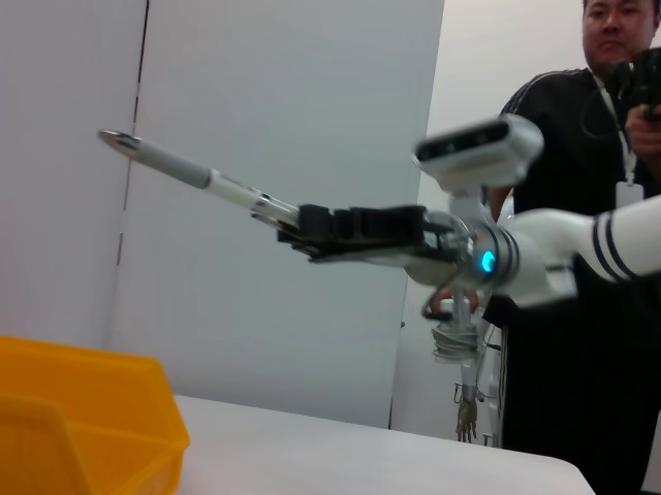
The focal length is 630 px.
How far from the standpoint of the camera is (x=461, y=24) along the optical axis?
286.1cm

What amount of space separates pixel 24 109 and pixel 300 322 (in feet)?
1.419

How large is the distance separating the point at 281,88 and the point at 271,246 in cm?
22.0

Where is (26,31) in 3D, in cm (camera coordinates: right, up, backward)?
(-28.6, 21.1, -61.1)

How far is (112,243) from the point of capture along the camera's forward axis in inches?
34.42

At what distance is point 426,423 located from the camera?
278.8 cm

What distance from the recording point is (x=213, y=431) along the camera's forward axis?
716mm

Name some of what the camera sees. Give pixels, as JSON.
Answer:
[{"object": "person", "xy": [595, 206]}]

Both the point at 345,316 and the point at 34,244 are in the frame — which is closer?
the point at 34,244

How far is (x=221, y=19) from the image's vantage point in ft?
2.865

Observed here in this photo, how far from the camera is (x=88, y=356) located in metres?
0.511

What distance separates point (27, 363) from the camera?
0.517 m

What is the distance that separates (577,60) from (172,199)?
8.061ft

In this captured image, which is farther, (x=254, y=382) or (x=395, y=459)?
(x=254, y=382)

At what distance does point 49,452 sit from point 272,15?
2.189ft

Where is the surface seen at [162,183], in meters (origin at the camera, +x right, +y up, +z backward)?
(-0.226, 0.095, -0.885)

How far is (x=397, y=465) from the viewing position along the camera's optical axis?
674 millimetres

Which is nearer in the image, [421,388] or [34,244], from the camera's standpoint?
[34,244]
